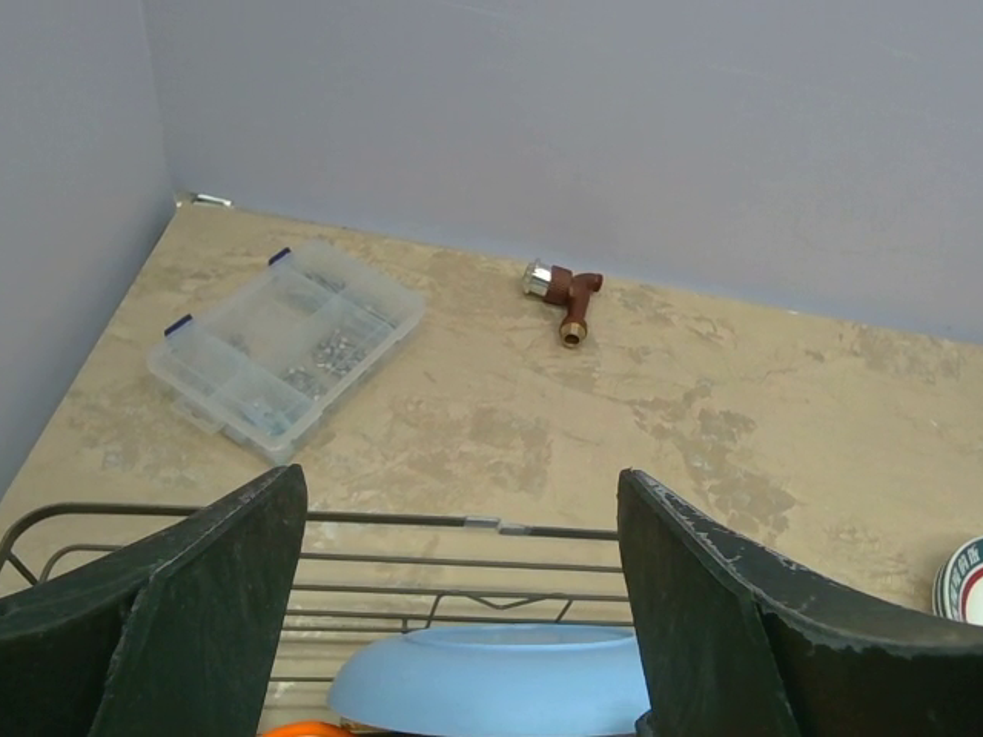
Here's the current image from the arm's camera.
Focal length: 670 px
Looking at the image, is the blue plate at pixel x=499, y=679 situated on the gripper's left or right? right
